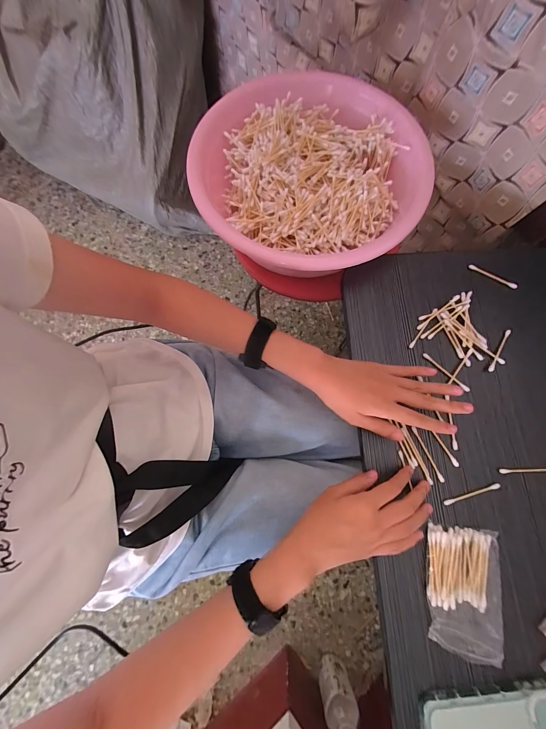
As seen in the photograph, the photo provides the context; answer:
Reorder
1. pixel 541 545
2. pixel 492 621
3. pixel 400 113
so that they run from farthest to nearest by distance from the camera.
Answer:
pixel 400 113 > pixel 541 545 > pixel 492 621

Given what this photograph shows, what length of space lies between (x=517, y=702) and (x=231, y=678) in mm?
676

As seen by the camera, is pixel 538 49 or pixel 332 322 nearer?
pixel 538 49

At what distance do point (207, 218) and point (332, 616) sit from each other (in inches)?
36.74

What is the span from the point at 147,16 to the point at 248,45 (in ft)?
0.834

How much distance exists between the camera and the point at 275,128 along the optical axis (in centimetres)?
40.2

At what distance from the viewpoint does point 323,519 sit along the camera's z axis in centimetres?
28.1

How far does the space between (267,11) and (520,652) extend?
46.34 inches

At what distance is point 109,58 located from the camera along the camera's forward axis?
599 millimetres

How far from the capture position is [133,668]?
0.833ft

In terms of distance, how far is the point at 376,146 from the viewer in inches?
16.45

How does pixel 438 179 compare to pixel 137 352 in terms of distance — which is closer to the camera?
pixel 137 352

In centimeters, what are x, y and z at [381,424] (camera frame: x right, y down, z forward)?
(12.4, 6.8, 31.6)

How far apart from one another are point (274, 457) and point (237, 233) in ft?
1.064

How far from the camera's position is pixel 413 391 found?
0.317m

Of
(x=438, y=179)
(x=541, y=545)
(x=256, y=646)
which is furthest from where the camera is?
(x=256, y=646)

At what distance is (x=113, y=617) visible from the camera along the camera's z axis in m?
0.714

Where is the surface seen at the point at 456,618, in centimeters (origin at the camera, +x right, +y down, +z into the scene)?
(19.0, 26.3, 28.8)

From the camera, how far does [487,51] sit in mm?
362

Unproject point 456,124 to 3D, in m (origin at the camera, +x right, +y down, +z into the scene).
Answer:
(0.297, -0.388, 0.450)

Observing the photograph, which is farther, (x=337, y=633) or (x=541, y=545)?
(x=337, y=633)

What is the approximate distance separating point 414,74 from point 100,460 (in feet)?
2.494

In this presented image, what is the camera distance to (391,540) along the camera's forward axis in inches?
11.44
